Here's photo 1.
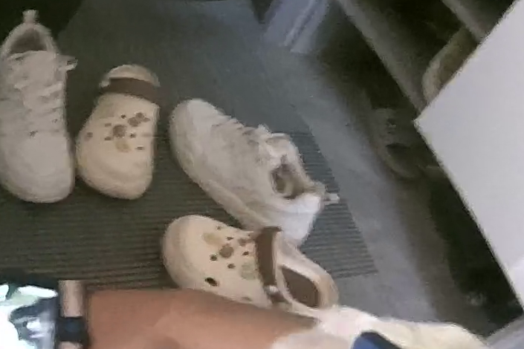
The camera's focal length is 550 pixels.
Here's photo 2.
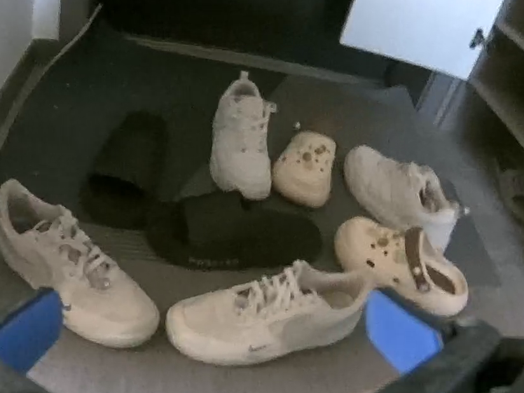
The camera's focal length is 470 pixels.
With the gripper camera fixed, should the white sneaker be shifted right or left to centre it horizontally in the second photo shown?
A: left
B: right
B
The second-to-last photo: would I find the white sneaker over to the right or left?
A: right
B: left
B
